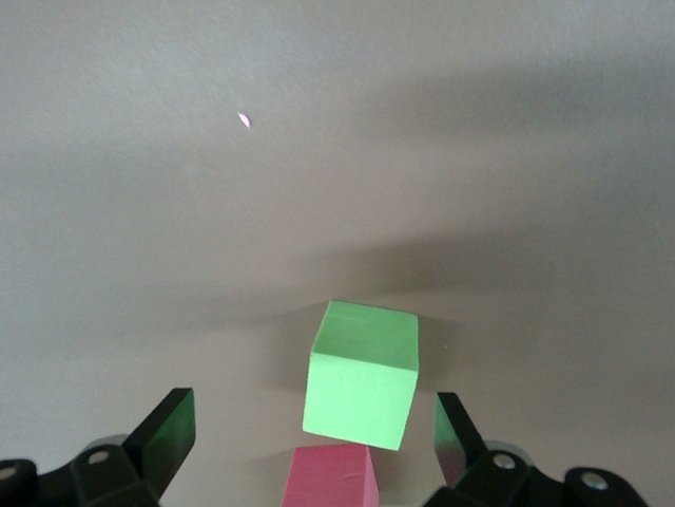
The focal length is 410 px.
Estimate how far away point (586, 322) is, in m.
0.265
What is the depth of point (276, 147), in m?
0.238
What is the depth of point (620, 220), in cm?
23.7
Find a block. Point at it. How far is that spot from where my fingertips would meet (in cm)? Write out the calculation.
Where the fingertips would meet: at (315, 412), depth ≈ 16.4 cm
Block: at (364, 359), depth ≈ 22.3 cm
Forward = object depth - fingertip depth = 22.3 - 16.4 = 5.9 cm
Right of the fingertips ≈ 2.3 cm
Down from the fingertips ≈ -0.7 cm
Total distance = √(forward² + right² + down²) = √(5.9² + 2.3² + (-0.7)²) = 6.4 cm
